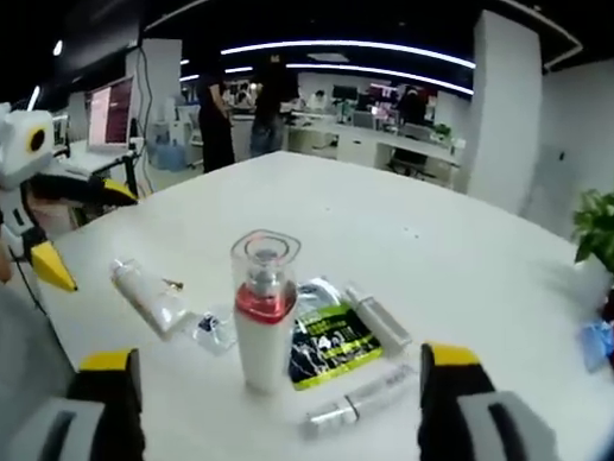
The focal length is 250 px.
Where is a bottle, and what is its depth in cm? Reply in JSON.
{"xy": [263, 253], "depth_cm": 15.1}
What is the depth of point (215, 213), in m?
0.567
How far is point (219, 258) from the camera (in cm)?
41.8
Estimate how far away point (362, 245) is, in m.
0.469
